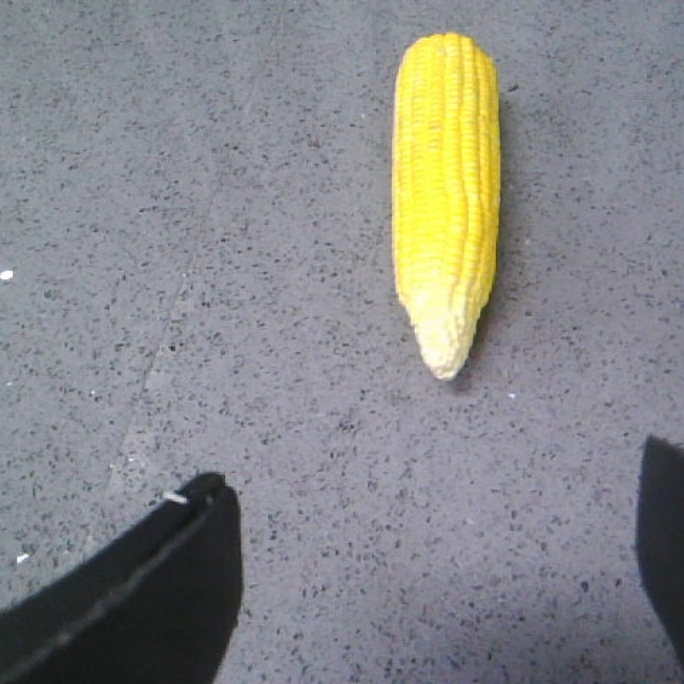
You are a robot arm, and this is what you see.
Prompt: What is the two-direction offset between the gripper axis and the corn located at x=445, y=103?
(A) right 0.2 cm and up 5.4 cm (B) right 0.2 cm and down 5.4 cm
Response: (A)

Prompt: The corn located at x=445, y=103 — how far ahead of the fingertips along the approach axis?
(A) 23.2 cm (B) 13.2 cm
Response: (A)

